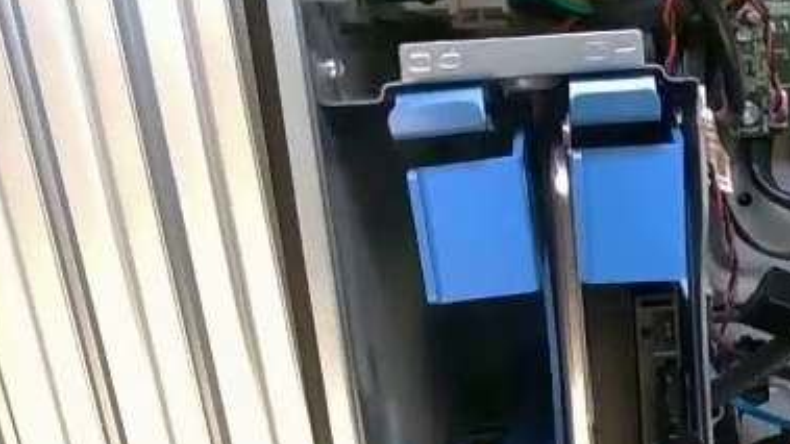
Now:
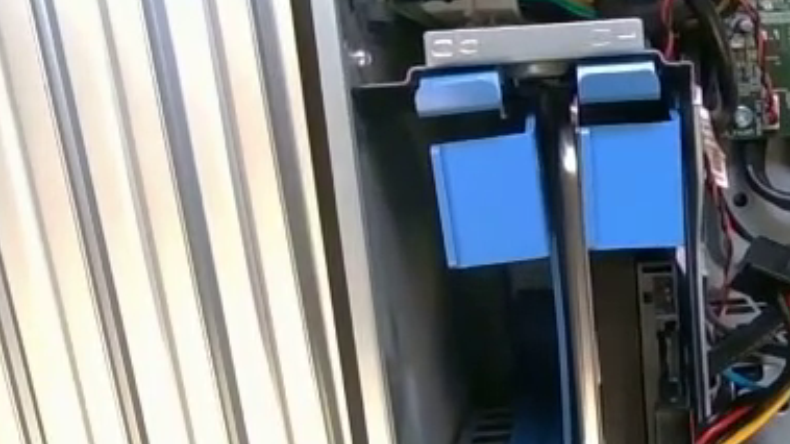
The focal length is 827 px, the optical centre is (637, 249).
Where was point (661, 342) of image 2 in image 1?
[661, 379]
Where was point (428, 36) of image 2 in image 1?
[403, 48]
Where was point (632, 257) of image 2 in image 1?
[629, 290]
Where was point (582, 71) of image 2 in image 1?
[575, 88]
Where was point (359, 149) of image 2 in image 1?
[327, 168]
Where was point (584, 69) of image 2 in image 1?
[577, 86]
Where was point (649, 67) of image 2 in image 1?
[649, 85]
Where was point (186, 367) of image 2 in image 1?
[166, 370]
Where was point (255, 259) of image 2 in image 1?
[236, 259]
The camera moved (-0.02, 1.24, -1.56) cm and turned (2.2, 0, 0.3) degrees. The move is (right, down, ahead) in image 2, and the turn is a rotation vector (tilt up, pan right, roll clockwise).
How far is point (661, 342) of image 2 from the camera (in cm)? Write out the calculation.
Same point in image 1: (661, 379)
Lens distortion: small
Without the rotation = (661, 379) rotated by (-2.2, 0, -0.3) degrees = (662, 412)
Parallax in y = 412 - 342 = 70 px
Pixels from centre = 412 - 249 = 163 px
Depth = (focal length * move down - pixels from centre * move ahead) / parallax = (827 * 1.24 - 163 * (-1.56)) / 70 = (1025.48 - (-254.28)) / 70 = 1279.76 / 70 = 18.3 cm
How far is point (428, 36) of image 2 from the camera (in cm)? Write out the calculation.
Same point in image 1: (403, 48)
Lens distortion: small
Without the rotation = (403, 48) rotated by (-2.2, 0, -0.3) degrees = (404, 83)
Parallax in y = 83 - 36 = 47 px
Pixels from centre = 83 - 249 = -166 px
Depth = (focal length * move down - pixels from centre * move ahead) / parallax = (827 * 1.24 - (-166) * (-1.56)) / 47 = (1025.48 - 258.96) / 47 = 766.52 / 47 = 16.3 cm
